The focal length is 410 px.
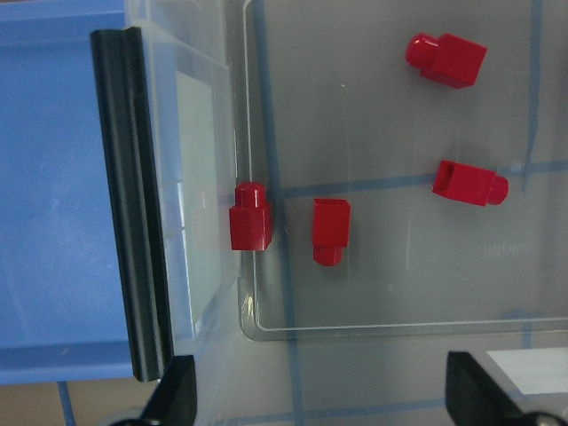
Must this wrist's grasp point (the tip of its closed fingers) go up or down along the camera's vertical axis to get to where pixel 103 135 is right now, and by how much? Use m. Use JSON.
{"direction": "up", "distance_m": 0.096}

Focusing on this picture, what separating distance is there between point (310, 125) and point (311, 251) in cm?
11.9

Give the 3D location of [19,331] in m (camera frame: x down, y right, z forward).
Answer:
(0.119, -0.269, 0.409)

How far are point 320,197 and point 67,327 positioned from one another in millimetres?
283

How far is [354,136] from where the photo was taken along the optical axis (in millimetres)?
374

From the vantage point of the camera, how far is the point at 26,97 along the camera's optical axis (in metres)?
0.366

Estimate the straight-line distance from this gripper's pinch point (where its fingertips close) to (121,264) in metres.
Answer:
0.114

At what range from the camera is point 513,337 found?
0.415 meters

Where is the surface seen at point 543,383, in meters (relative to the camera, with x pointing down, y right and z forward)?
(0.147, 0.219, 0.350)

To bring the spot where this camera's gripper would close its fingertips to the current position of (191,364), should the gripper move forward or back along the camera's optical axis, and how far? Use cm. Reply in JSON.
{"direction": "back", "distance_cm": 2.0}

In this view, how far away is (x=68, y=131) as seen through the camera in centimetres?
37.3

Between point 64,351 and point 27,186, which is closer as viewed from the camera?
point 27,186

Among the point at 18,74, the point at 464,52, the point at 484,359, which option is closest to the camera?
the point at 464,52

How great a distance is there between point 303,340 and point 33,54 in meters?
0.363

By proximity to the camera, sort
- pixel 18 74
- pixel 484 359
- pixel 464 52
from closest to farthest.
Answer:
1. pixel 464 52
2. pixel 18 74
3. pixel 484 359

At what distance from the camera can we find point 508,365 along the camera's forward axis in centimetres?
37.5

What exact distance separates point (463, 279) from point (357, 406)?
17.2 cm

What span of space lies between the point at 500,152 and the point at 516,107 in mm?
41

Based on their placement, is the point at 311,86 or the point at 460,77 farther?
the point at 311,86

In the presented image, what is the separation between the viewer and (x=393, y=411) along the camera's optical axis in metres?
0.431

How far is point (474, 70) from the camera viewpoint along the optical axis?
0.334m

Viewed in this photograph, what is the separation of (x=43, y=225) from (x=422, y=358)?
0.395 m

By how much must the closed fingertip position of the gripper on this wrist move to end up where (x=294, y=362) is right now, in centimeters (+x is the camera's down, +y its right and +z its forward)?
(9.5, -0.5, 25.8)

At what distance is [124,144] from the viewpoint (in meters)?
0.196

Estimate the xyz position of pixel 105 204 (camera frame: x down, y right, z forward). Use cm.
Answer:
(-0.7, -17.2, 38.6)

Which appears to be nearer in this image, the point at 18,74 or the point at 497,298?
the point at 18,74

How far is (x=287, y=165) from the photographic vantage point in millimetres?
379
